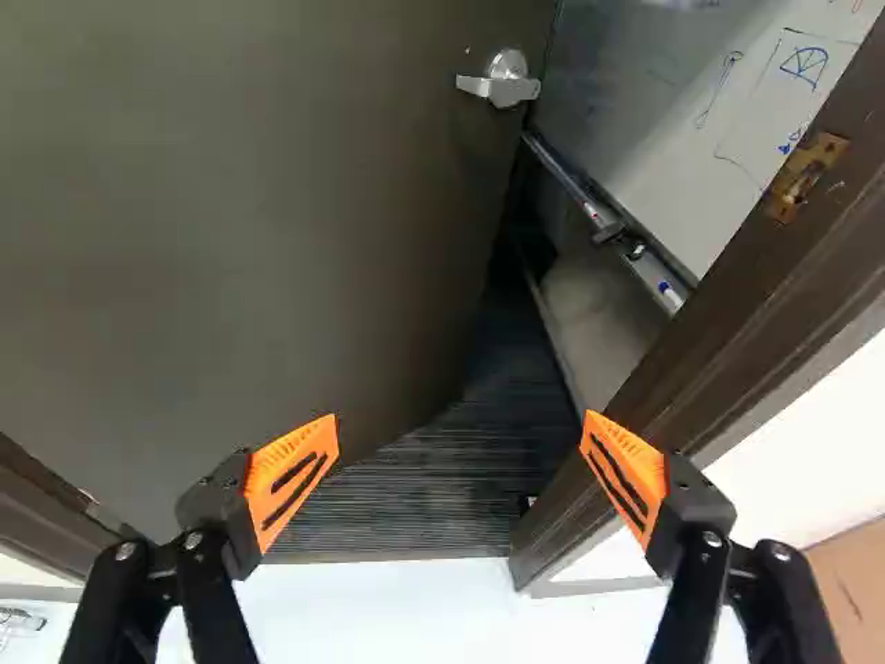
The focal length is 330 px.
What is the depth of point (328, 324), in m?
0.692
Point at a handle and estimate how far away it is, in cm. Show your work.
Position in the image: (501, 82)
Endpoints: (488, 67), (511, 107)
Size in the image = sqrt((511 - 488)**2 + (107 - 67)**2) = 46 px
Actual size ~ 7.8 cm
Depth = focal length * actual size / size in the image = 330 * 7.8 / 46 = 56.0 cm
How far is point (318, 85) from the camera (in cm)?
43.8
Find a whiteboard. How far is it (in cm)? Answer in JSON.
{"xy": [747, 109], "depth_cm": 63.2}
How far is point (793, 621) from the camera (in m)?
0.079
